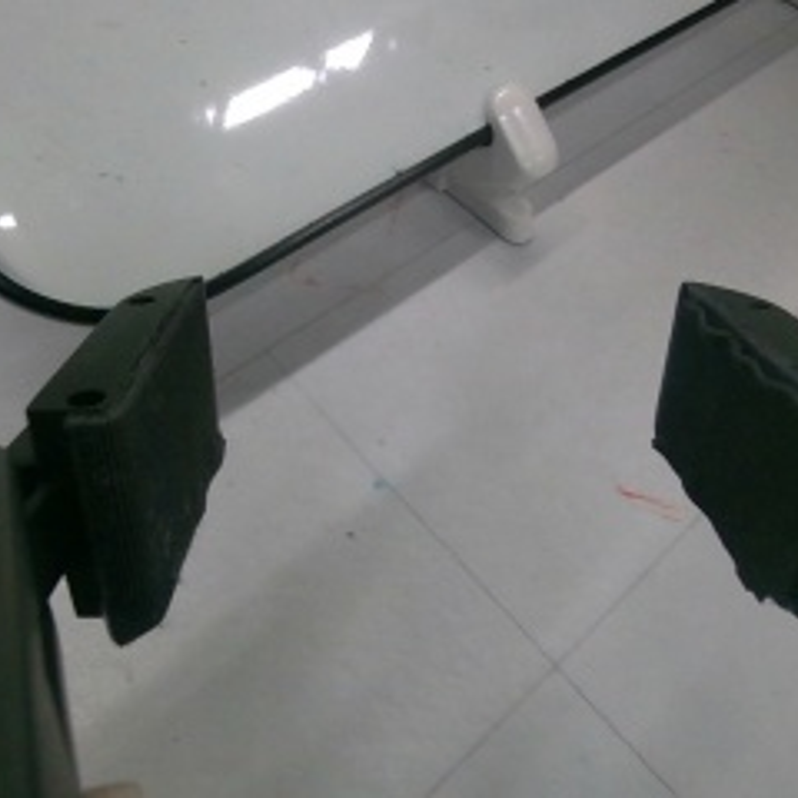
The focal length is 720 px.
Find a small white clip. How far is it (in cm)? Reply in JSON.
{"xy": [487, 181], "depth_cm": 18.1}
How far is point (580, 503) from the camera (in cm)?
15.3
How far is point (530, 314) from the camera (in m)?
0.180
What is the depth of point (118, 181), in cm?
13.1
